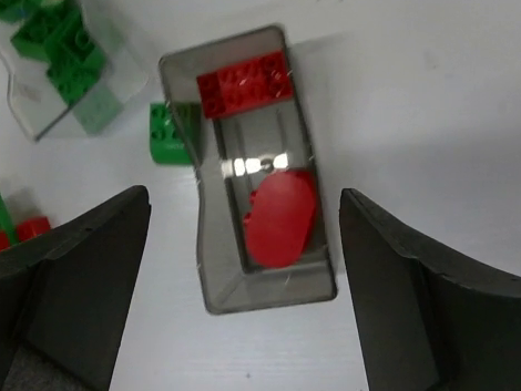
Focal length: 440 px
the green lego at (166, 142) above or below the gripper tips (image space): Above.
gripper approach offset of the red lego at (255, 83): 14.0 cm.
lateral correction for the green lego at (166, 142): Left.
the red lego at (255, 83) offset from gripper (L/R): Right 0.2 cm.
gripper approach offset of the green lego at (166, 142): 12.1 cm.
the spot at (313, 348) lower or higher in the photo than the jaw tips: Lower.
